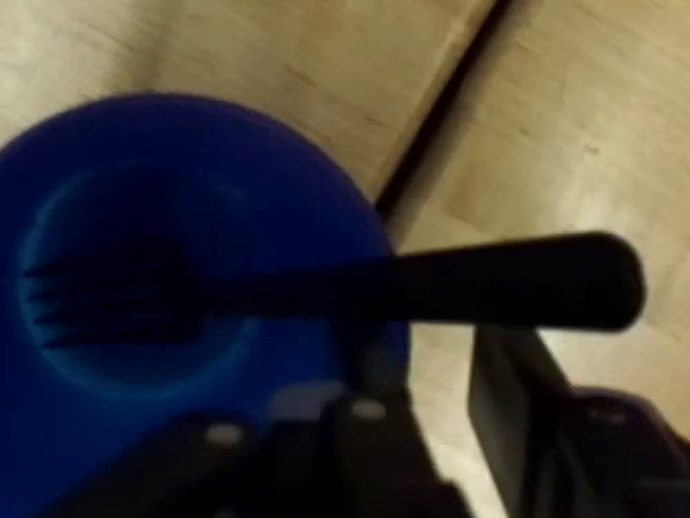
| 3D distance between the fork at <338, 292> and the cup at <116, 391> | 4 centimeters |
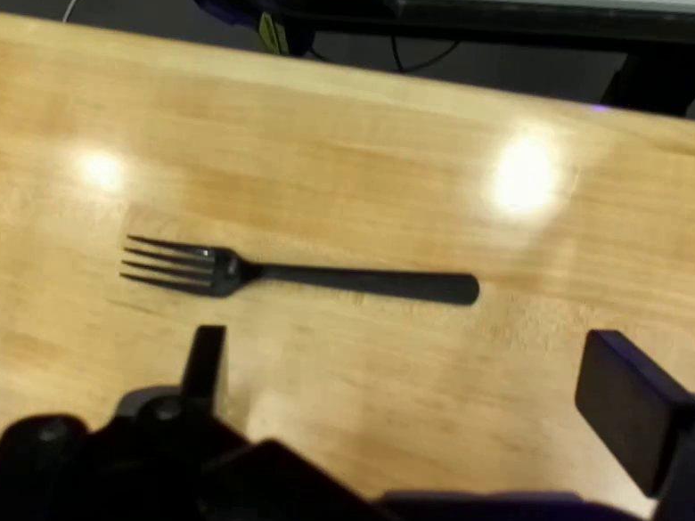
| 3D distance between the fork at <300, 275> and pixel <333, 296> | 2 centimeters |
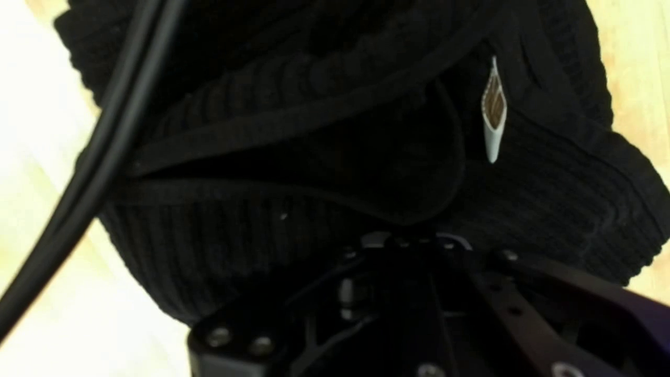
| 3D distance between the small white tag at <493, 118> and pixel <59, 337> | 20 centimeters |
